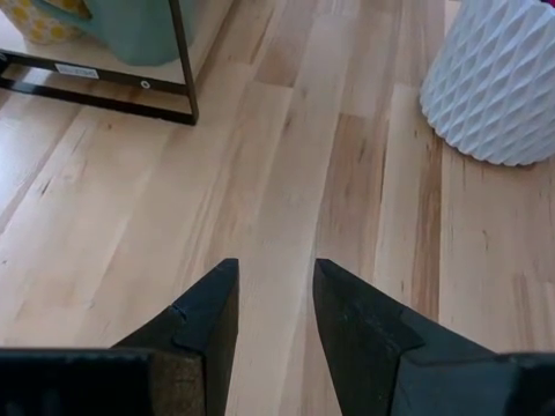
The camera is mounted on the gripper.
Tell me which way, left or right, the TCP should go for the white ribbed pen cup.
Right.
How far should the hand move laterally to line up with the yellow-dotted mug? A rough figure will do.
173 millimetres left or so.
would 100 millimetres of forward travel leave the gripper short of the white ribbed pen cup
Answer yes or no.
Yes.
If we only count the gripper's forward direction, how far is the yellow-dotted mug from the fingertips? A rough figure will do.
228 millimetres forward.
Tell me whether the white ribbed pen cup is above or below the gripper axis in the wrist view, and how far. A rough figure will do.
49 millimetres up in the tool frame.
